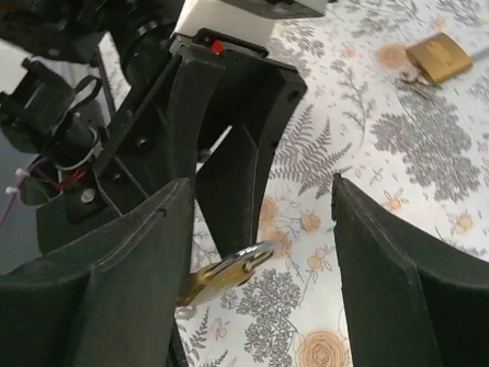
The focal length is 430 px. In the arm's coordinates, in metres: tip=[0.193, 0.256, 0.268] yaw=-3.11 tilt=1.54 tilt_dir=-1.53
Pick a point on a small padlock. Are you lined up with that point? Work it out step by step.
Small padlock: pixel (438, 55)
Spot straight below the gripper: (364, 344)
Error right in the image: about 0.119 m
Error up in the image: about 0.270 m
Image right, in the arm's axes = (cos(yaw), sin(yaw)) = (cos(-3.11), sin(-3.11)) = (-1.000, -0.032)
Image up, in the arm's axes = (-sin(yaw), cos(yaw)) = (0.032, -1.000)
Move = error right * image right + error up * image up = 0.119 * (-1.000, -0.032) + 0.270 * (0.032, -1.000) = (-0.110, -0.274) m
New position = tip + move = (0.193, 0.256) + (-0.110, -0.274) = (0.083, -0.018) m
Distance to move = sqrt((-0.110)^2 + (-0.274)^2) = 0.295 m
Lined up (within 0.02 m)? 0.295 >= 0.02, so no
